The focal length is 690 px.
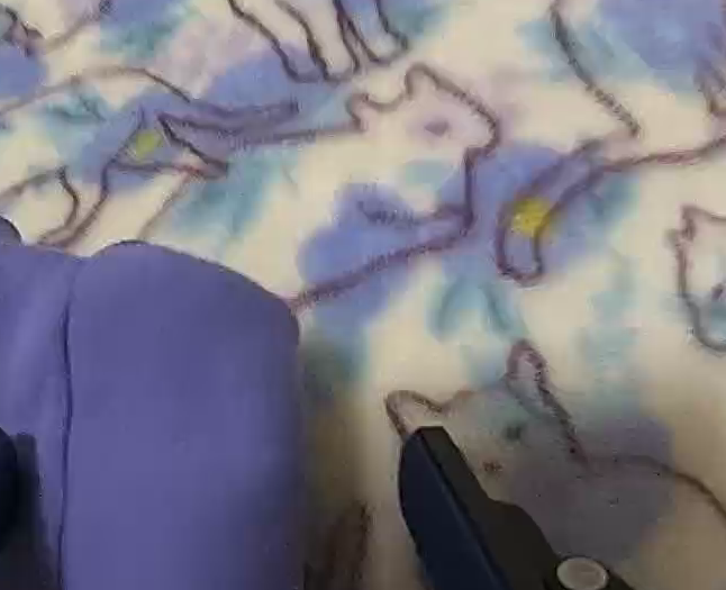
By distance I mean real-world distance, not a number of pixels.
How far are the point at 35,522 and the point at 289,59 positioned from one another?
0.158 meters

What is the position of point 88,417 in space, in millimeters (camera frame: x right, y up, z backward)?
(-41, -19, -98)

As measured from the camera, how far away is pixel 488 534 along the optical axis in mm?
88

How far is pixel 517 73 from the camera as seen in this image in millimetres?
188

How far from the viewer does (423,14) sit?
20.3cm

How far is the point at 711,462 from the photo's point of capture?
0.140 meters

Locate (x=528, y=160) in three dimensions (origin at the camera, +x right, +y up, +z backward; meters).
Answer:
(0.045, 0.035, -0.177)

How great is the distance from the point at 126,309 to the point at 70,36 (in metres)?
0.173

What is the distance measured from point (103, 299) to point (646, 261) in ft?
0.414

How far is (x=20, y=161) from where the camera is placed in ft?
0.688

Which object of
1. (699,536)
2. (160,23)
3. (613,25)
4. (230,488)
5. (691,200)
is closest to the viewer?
(230,488)

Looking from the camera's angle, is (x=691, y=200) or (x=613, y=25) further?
(x=613, y=25)

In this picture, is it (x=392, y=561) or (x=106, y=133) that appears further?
(x=106, y=133)

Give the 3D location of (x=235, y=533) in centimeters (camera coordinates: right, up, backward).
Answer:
(-1.7, -3.5, -9.5)

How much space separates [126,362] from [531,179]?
11.6cm

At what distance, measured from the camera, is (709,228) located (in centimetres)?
16.2

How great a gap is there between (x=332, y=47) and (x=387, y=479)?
0.425ft

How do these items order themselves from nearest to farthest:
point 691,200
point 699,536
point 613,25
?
point 699,536, point 691,200, point 613,25

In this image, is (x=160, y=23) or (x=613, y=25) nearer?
(x=613, y=25)

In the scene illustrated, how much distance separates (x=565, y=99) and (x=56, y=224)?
157 millimetres

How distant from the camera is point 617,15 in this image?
0.624 feet

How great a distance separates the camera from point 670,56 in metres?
0.182

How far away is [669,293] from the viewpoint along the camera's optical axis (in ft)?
0.516
